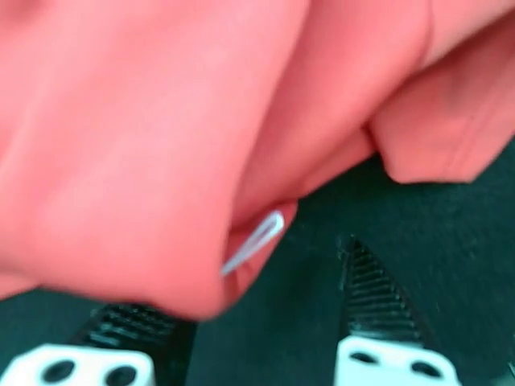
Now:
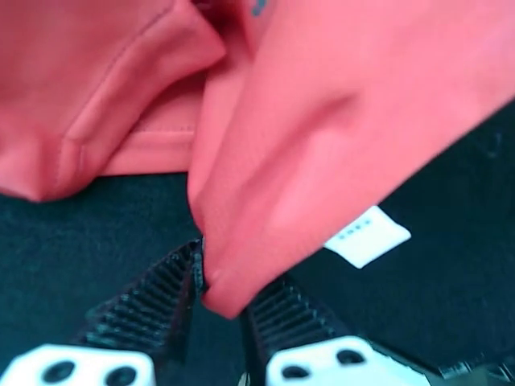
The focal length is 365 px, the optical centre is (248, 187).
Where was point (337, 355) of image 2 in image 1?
on the gripper
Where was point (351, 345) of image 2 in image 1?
on the gripper
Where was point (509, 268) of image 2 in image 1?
hidden
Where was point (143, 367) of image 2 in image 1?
on the gripper
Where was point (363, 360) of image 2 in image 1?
on the gripper
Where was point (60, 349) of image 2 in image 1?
on the gripper
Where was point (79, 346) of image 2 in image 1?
on the gripper
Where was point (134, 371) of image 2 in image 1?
on the gripper
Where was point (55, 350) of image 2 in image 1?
on the gripper
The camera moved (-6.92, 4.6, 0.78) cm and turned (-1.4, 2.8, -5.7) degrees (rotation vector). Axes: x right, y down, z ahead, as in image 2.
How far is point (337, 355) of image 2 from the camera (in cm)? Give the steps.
Match in image 1: it moves with the camera, so can't triangulate
Estimated depth ≈ 7.8 cm
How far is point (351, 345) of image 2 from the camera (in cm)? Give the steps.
Match in image 1: it moves with the camera, so can't triangulate
Estimated depth ≈ 7.9 cm
